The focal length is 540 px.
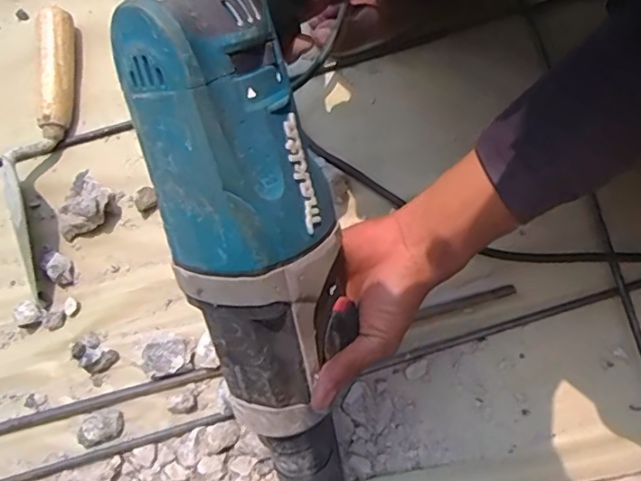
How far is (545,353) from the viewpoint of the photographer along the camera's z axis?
452 millimetres

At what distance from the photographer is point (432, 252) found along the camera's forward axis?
338 mm

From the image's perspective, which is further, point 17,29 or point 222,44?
point 17,29

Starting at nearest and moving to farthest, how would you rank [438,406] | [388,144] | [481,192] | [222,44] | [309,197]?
1. [222,44]
2. [309,197]
3. [481,192]
4. [438,406]
5. [388,144]

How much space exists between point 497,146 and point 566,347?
0.726ft

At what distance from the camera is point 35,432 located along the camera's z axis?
0.458m

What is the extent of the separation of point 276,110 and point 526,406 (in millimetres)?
327

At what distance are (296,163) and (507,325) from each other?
26.3 cm

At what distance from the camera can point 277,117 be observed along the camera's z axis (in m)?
0.268

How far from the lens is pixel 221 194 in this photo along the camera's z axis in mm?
254

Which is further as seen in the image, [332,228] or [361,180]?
[361,180]

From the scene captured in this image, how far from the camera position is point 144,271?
0.480 m

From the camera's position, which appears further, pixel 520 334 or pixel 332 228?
pixel 520 334

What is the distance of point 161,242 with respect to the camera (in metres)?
0.483

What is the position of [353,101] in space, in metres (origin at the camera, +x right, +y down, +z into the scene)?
(0.032, -0.132, 0.497)

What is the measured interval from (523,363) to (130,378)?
325 mm

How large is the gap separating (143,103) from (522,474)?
39.1 centimetres

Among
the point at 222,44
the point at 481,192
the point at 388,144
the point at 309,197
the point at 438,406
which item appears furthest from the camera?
the point at 388,144

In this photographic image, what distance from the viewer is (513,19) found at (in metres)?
0.481

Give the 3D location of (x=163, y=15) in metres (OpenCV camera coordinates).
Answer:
(-0.066, -0.095, 0.221)

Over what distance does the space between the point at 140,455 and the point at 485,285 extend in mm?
311

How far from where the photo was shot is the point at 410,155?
0.492 metres

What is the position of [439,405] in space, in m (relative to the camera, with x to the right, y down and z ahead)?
(0.098, 0.132, 0.450)
